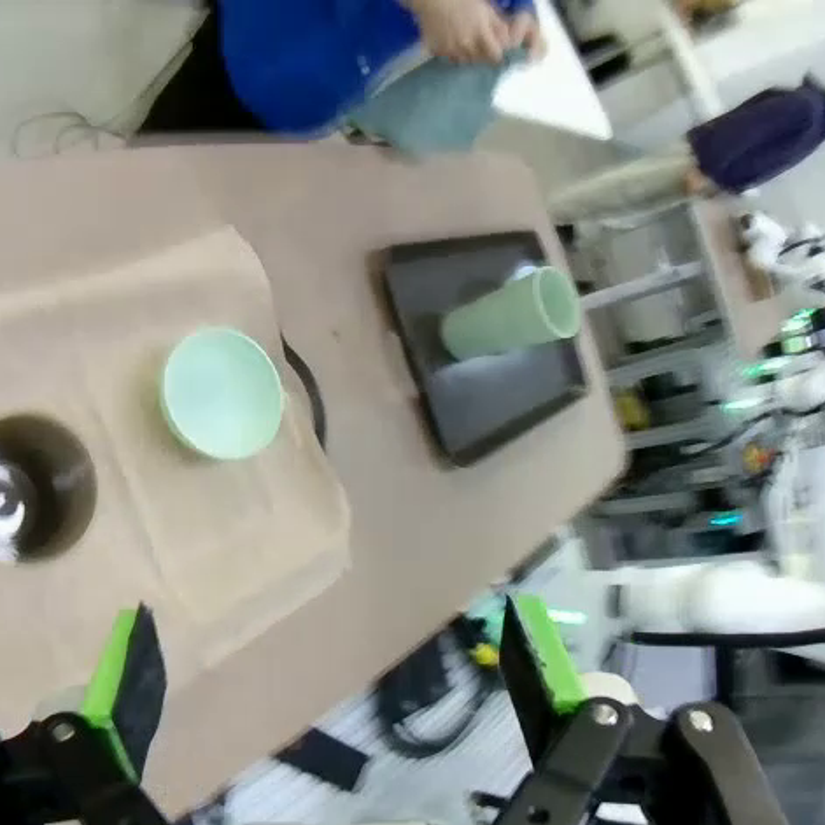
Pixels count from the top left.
[request] With the gripper opened to 20 centimetres, will the cup at <535, 310> fit between the fingers?
[a] No [b] Yes
[reply] b
[request] How far does the cup at <535, 310> extend at its longest?
[a] 17.6 centimetres [b] 9.4 centimetres
[reply] a
[request] Estimate how far the tray at <484, 401> lies from the cup at <535, 310> in the physical scene.
[a] 27.7 centimetres [b] 18.8 centimetres
[reply] b
